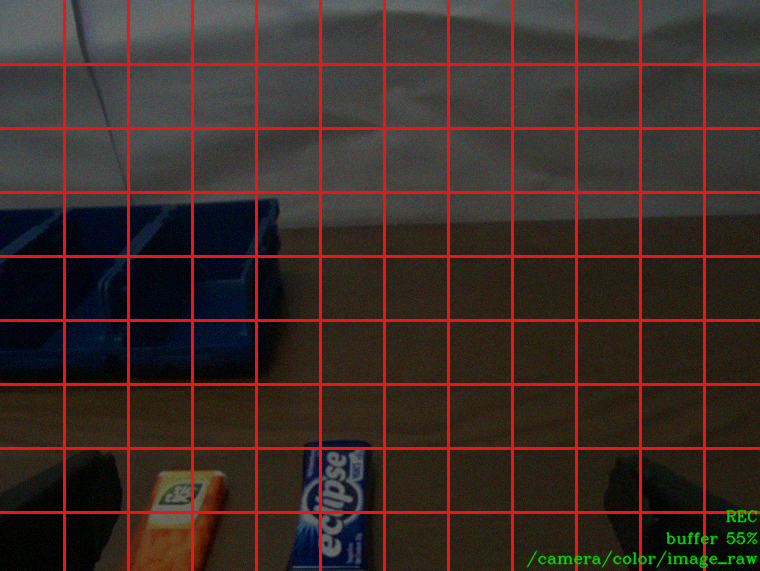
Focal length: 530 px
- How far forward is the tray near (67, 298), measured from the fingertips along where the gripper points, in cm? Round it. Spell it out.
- Thirty-two centimetres.
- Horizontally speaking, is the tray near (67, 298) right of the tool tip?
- No.
